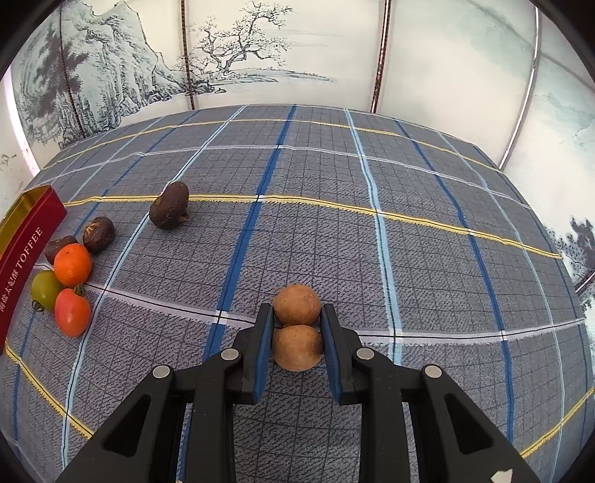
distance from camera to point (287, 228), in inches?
6.7 inches
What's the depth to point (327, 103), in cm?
47.7 centimeters
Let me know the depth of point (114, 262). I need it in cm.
14.5 centimeters
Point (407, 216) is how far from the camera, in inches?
7.3 inches
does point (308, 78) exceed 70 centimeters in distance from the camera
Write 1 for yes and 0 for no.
0
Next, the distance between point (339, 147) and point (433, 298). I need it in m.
0.214 meters
